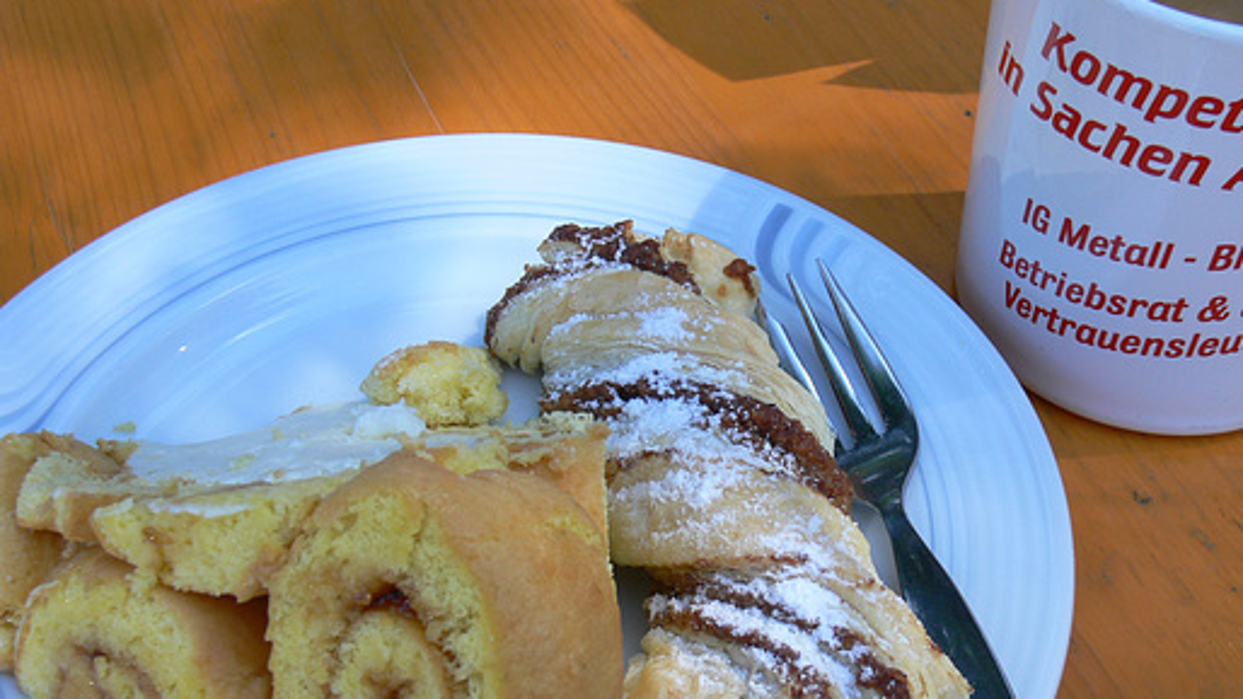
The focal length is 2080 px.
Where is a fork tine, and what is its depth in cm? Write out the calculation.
Position in the image: (833, 371)
Edge pixels: (789, 276), (866, 438)
Size in the image = √((866 - 789)² + (438 - 276)²) = 179 px
Physical size ≈ 3.5 cm
Distance = focal length × physical size / size in the image = 2080 × 3.5 / 179 = 40.7 cm
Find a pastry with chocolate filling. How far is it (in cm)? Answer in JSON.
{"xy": [724, 533], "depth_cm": 35.2}
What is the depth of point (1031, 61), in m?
0.39
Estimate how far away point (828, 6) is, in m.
0.53
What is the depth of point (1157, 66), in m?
0.37
